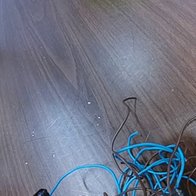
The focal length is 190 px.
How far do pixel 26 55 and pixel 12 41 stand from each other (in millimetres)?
80

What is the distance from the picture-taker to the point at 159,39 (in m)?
0.196

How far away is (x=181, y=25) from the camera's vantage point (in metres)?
0.188

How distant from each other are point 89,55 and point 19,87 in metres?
0.130

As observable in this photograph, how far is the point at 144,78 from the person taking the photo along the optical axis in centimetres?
19.1

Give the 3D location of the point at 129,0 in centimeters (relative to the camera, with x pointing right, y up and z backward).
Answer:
(4.2, 13.4, -23.6)

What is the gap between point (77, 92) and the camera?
226 mm

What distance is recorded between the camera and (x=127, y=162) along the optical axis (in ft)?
0.548

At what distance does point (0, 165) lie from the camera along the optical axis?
25.7 cm

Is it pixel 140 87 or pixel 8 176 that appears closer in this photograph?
pixel 140 87

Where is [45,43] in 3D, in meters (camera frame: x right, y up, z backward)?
(-0.085, 0.087, -0.290)

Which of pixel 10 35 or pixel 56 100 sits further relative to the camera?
pixel 10 35

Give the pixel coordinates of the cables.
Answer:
(161, 181)

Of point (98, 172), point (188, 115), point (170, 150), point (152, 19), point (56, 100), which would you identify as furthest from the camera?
point (56, 100)

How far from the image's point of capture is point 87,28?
25.4 centimetres

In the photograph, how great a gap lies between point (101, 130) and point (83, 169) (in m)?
0.047

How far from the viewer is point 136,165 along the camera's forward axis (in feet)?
0.520

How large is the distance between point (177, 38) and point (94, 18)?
0.124m
